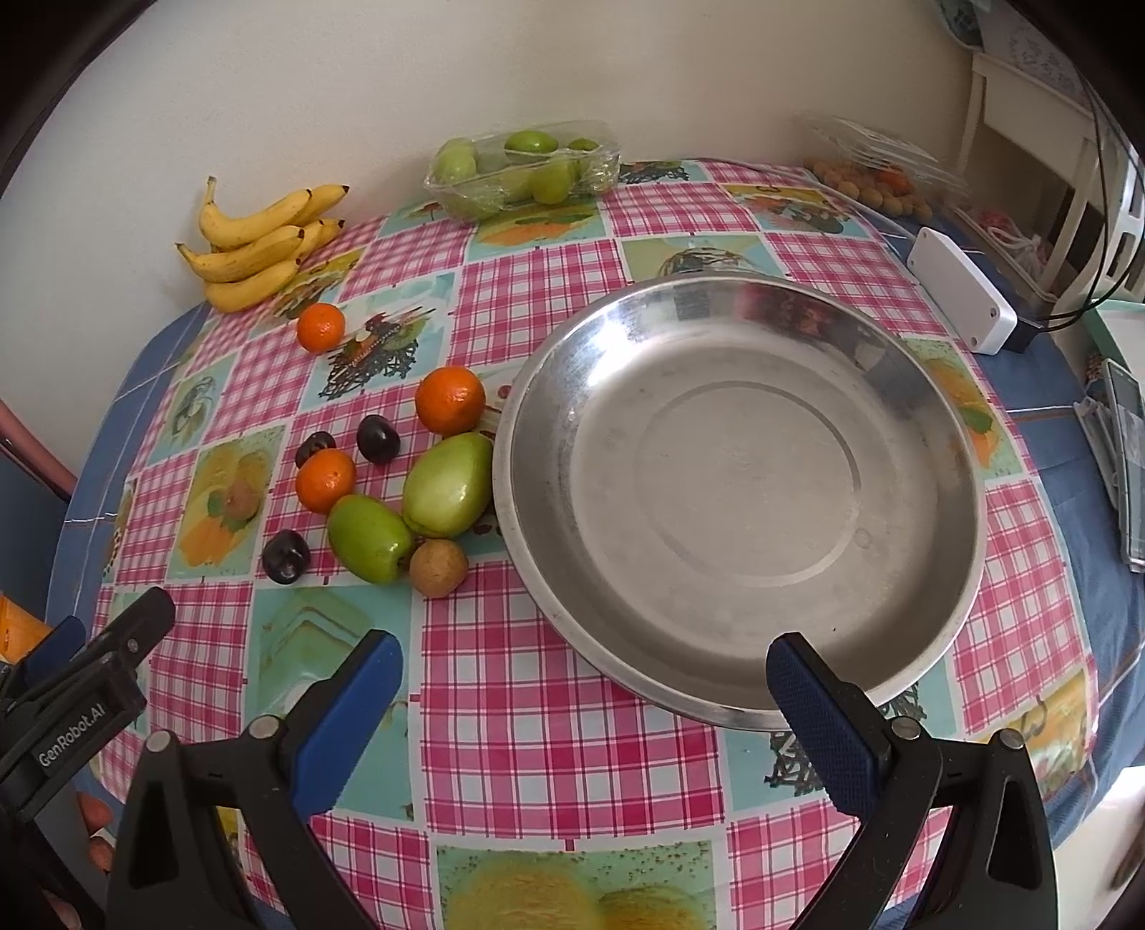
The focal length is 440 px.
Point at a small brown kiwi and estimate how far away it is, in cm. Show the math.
Pixel: (439, 566)
Edge pixels: (418, 548), (457, 587)
Span in pixels = sqrt((457 - 418)^2 + (587 - 548)^2) = 55 px
Real span ≈ 2.3 cm
Distance = focal length * real span / span in pixels = 440 * 2.3 / 55 = 18.4 cm
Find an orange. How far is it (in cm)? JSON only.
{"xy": [451, 395], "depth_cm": 20.7}
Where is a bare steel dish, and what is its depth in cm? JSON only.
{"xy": [725, 463], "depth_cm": 20.4}
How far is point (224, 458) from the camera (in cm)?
26.1
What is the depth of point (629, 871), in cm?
12.7
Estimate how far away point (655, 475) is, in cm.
20.6
